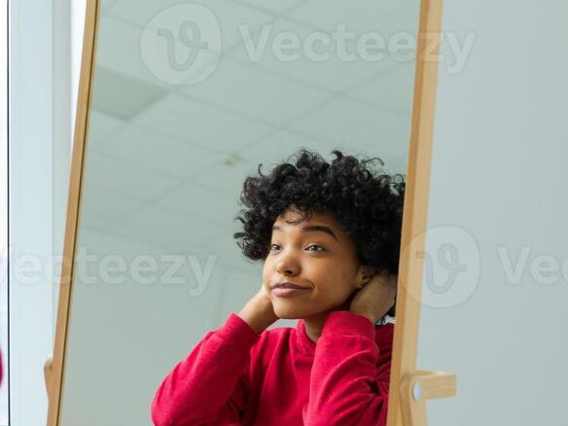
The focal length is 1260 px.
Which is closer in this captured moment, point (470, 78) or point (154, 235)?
point (154, 235)

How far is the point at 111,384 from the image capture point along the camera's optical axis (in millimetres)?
1489

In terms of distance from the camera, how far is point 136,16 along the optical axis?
1536mm

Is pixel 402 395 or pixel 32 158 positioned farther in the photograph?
pixel 32 158

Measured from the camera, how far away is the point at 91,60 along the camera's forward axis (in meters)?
1.55

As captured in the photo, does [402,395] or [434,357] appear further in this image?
[434,357]

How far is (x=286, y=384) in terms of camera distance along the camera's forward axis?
4.66ft

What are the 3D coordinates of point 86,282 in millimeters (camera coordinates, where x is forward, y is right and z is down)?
(1499, -237, 83)

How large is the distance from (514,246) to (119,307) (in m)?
0.76

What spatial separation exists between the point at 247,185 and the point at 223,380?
0.74 ft

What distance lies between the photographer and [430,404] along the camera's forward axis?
1982 mm

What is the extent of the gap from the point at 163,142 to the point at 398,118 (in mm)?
292

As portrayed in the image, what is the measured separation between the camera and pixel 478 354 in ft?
6.54

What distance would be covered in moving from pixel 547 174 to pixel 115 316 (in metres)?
0.83

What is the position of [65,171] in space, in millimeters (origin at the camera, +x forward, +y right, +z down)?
(2131, -370, -70)

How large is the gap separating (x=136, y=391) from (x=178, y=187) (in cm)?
25

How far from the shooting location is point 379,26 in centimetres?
140

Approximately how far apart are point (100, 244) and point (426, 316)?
67 centimetres

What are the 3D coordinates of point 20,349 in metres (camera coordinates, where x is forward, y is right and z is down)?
(2.12, -0.45, 0.23)

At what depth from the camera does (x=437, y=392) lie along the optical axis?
1339mm

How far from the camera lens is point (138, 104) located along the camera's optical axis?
151cm
